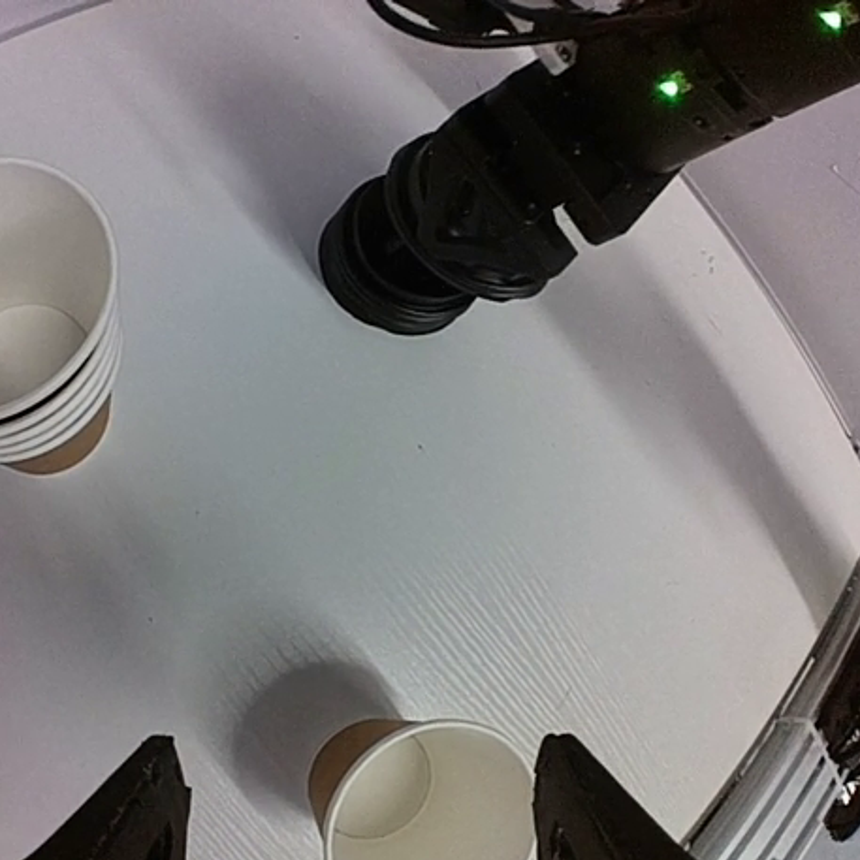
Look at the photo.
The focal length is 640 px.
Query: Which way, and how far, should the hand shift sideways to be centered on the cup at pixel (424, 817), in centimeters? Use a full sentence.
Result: The TCP must translate sideways to align with the cup at pixel (424, 817), by 2.9cm right.
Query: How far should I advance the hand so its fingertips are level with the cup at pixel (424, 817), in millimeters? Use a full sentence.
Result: Projected onto the approach axis, the distance from the fingertips to the cup at pixel (424, 817) comes to 113mm.
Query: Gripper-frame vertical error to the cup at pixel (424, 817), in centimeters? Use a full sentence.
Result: For the arm to point straight at the cup at pixel (424, 817), its up/down shift in the gripper's own frame is 20.5cm down.
